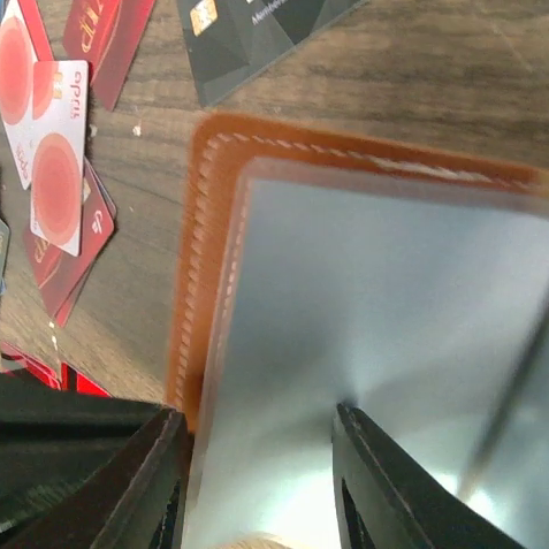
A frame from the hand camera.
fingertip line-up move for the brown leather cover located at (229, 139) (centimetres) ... 0.5 to the left, then 6.0 up
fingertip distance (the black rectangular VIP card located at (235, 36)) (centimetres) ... 11.1
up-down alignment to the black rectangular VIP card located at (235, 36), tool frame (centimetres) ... 7.9 up
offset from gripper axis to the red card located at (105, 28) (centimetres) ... 6.2 to the left, then 8.5 up
